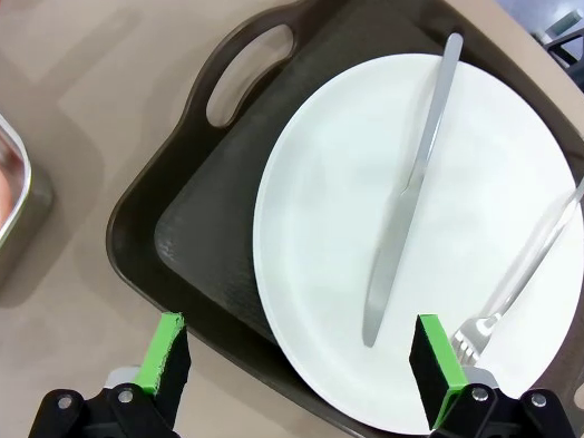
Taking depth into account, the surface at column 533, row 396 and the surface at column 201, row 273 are 0.198m apart.
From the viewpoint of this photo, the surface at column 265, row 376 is 0.219m away.
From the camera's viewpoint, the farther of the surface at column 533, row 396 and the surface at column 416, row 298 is the surface at column 416, row 298.
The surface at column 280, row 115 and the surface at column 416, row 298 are 0.151m apart.
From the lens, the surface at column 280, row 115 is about 0.262m away.
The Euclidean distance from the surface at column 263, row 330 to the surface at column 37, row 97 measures 0.224m.
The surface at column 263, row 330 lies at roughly 0.246m from the camera.
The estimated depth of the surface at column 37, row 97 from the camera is 0.237m.
